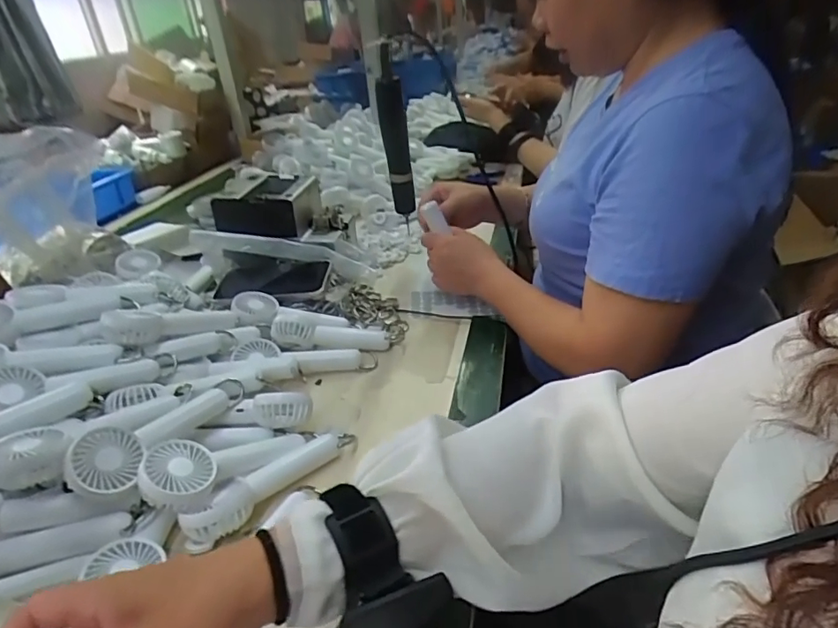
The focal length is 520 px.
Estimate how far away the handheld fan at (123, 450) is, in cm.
47.7
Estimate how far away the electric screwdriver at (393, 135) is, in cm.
76.2
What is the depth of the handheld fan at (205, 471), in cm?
46.8
